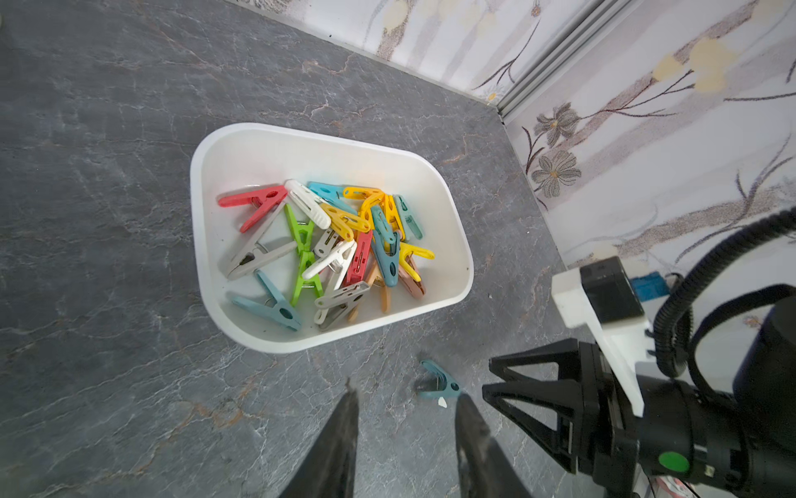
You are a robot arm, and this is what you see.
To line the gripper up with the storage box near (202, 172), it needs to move 5 inches left.
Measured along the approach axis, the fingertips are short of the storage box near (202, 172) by 5 inches.
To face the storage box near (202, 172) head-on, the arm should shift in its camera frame up.
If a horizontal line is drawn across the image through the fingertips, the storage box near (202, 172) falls above it.
